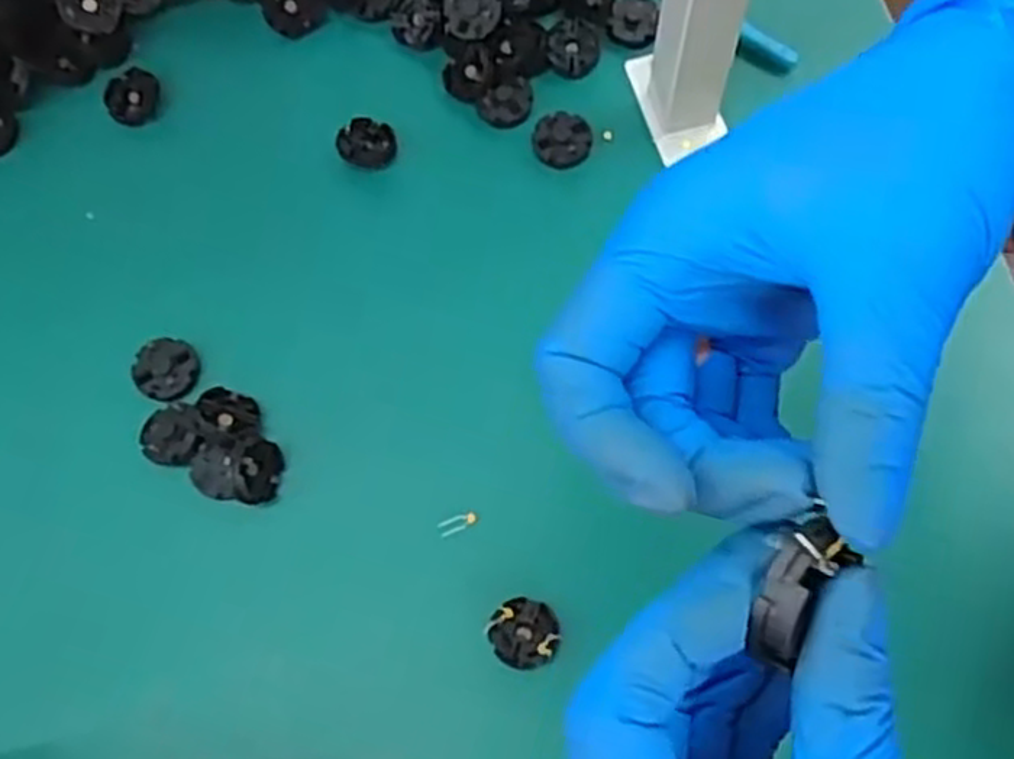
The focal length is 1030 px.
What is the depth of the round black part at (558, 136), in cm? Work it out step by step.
Endpoints: (531, 140), (592, 140)
True size ≈ 3.4 cm
Size in pixels = 592 - 531 = 61 px
Depth = focal length × true size / size in pixels = 1030 × 3.4 / 61 = 57.4 cm
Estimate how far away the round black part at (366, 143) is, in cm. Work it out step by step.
Endpoints: (335, 143), (397, 143)
True size ≈ 3.4 cm
Size in pixels = 397 - 335 = 62 px
Depth = focal length × true size / size in pixels = 1030 × 3.4 / 62 = 56.5 cm
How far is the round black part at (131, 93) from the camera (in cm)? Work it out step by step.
Endpoints: (131, 67), (131, 126)
True size ≈ 3.3 cm
Size in pixels = 126 - 67 = 59 px
Depth = focal length × true size / size in pixels = 1030 × 3.3 / 59 = 57.6 cm
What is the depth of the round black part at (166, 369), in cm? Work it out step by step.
Endpoints: (130, 369), (201, 369)
True size ≈ 3.6 cm
Size in pixels = 201 - 130 = 71 px
Depth = focal length × true size / size in pixels = 1030 × 3.6 / 71 = 52.2 cm
